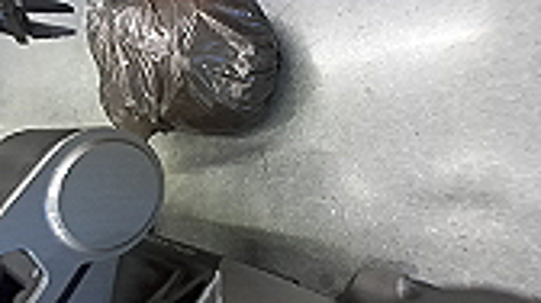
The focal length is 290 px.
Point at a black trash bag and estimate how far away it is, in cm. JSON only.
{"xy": [188, 53], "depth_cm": 41.5}
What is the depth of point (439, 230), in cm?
38.2
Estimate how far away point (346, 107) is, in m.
0.46
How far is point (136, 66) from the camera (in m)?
0.45
